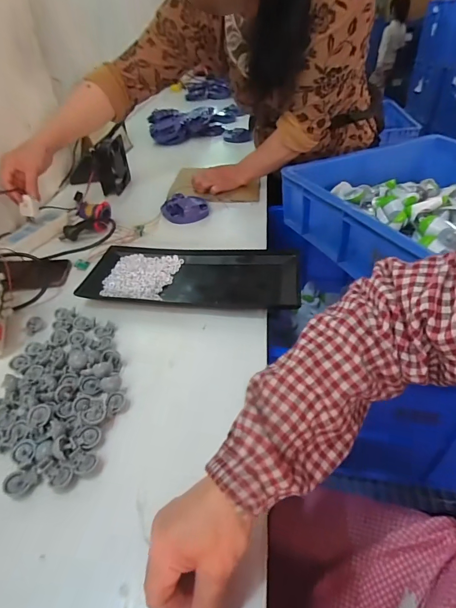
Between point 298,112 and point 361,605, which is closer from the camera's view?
point 361,605

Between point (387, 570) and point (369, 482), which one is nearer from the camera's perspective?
point (387, 570)

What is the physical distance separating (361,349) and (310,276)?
664 millimetres

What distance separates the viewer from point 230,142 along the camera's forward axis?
3.912 feet

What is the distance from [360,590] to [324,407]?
1.022 ft

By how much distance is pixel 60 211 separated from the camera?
77.8 cm

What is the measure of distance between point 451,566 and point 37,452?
457mm

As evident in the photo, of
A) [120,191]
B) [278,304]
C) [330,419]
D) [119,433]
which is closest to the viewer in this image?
[330,419]

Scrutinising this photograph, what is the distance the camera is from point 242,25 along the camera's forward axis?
0.649 metres

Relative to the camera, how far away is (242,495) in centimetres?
26.1

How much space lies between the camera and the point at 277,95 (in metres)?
0.735

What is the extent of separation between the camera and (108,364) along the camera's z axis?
452 mm

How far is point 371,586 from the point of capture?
432 millimetres

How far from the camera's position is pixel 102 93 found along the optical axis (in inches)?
29.27

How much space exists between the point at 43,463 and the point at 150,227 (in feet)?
1.663

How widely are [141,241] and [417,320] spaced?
55.9 centimetres

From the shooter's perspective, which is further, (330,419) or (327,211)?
(327,211)

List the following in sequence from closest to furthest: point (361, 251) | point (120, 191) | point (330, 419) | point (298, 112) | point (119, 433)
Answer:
point (330, 419) < point (119, 433) < point (361, 251) < point (298, 112) < point (120, 191)

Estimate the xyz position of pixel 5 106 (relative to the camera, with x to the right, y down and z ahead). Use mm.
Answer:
(-465, -414, 746)

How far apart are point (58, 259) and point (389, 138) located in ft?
3.924

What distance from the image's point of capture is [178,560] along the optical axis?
0.252 metres

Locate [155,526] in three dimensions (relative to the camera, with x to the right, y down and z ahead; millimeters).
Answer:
(-55, 169, 271)

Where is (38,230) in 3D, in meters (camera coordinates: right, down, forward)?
(-0.382, -0.149, 0.718)
